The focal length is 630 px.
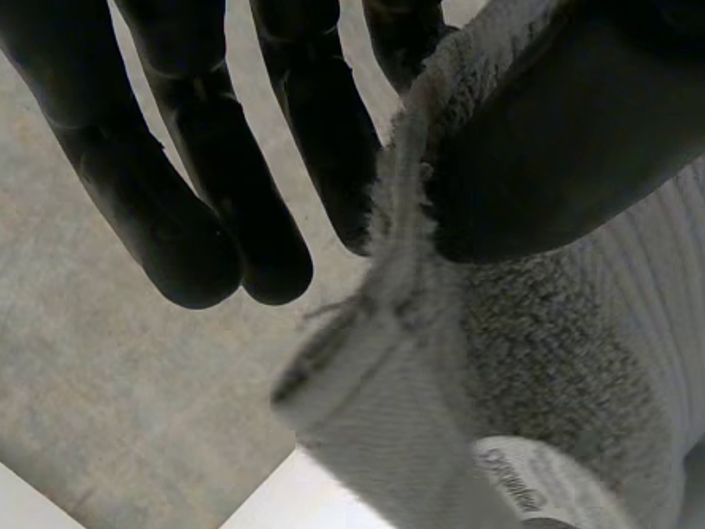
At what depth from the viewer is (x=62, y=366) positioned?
66.4cm

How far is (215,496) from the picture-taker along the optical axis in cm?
70.7

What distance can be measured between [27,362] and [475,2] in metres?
0.647

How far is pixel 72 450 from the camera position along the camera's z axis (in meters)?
0.670

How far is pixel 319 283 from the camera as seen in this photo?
2.381 feet

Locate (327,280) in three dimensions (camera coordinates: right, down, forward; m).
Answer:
(-0.028, 0.019, 0.728)

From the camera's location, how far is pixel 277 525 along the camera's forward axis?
1.975ft

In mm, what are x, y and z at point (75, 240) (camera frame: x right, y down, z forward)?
(-289, -24, 661)

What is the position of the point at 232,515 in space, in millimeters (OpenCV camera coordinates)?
(-139, 291, 706)

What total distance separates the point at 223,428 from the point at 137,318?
6.15 inches

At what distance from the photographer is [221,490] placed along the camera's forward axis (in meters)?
0.708

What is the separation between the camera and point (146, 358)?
684 mm

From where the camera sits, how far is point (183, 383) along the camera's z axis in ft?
2.276

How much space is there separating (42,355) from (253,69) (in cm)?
37.9

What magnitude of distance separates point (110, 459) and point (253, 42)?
1.583 feet

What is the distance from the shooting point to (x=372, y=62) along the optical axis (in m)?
0.730

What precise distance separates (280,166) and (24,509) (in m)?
0.441

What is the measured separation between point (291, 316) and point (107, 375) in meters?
0.209
